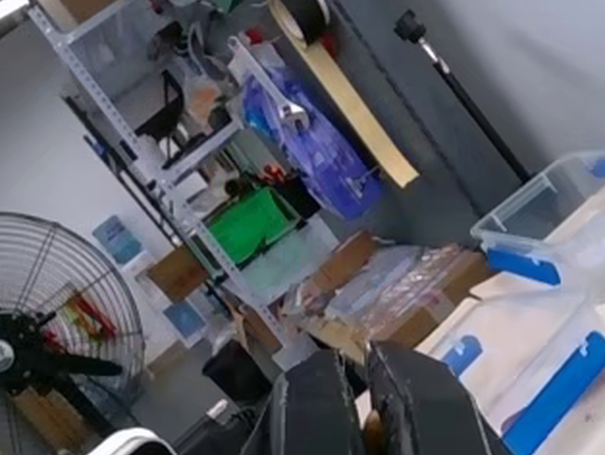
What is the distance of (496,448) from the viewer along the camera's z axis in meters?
0.071

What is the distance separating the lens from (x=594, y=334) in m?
0.485

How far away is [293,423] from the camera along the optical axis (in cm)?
7.3

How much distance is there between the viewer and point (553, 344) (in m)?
0.477

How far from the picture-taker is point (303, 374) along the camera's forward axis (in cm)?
8.4

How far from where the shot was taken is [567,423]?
1.669 ft

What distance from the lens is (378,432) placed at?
8.1 cm

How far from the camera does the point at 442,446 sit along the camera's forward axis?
6.9 centimetres

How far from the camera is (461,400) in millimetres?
77
